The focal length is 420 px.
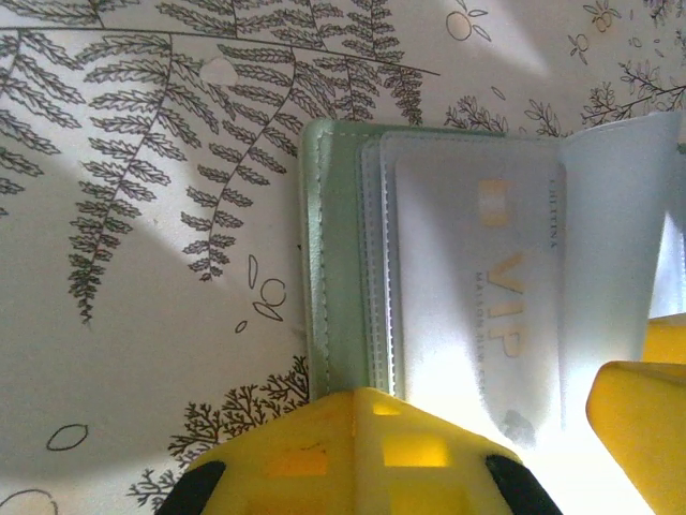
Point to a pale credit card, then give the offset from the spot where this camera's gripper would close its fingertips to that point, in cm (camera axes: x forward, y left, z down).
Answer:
(488, 311), offset (1.1, -3.4, -2.1)

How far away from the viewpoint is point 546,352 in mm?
113

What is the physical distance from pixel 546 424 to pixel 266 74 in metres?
0.114

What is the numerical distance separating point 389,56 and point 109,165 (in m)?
0.069

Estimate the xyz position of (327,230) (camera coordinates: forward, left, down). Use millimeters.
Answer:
(91, 4, -6)

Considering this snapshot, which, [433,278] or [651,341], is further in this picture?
[651,341]

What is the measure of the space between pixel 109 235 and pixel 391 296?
2.31 inches

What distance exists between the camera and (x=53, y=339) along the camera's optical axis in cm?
7.3

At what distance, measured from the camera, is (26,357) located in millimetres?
72

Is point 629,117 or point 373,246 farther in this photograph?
point 629,117

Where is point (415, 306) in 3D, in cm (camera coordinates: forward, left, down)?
(9.6, -1.6, 1.1)

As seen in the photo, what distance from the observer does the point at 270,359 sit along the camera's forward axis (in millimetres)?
91

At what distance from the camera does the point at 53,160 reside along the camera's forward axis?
73mm

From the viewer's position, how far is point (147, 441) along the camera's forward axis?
0.080 metres

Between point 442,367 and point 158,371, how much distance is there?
0.062 metres

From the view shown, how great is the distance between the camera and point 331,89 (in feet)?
0.317

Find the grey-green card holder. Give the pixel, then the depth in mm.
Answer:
[341, 247], 92 mm

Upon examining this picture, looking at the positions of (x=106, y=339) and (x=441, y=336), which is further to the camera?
(x=441, y=336)

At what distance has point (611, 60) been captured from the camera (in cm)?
14.2
